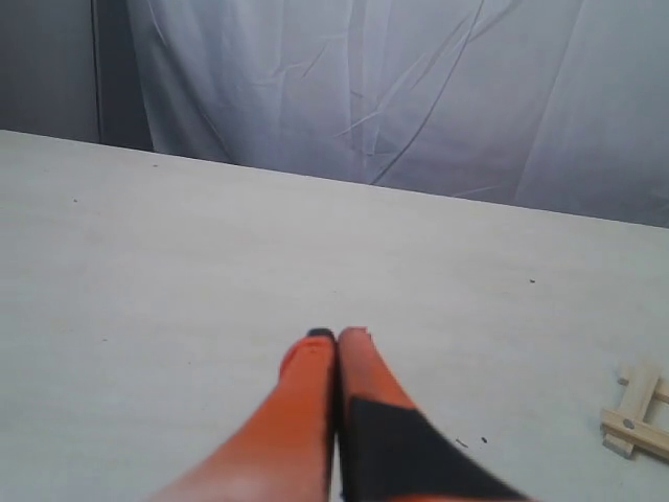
Quick one: depth of the spot at <382, 104>?

792 mm.

The spot at <447, 230> is how far from the camera?

626 mm.

How far does the camera sit from the spot at <513, 459>?

343 mm.

I want the one farther from the camera, the spot at <520, 349> or the spot at <325, 359>.

The spot at <520, 349>.

How much extra depth does the spot at <397, 199> have over the spot at <641, 412>?

296 mm.

how far is it the spot at <447, 230> to the spot at <325, 359>

547 mm.

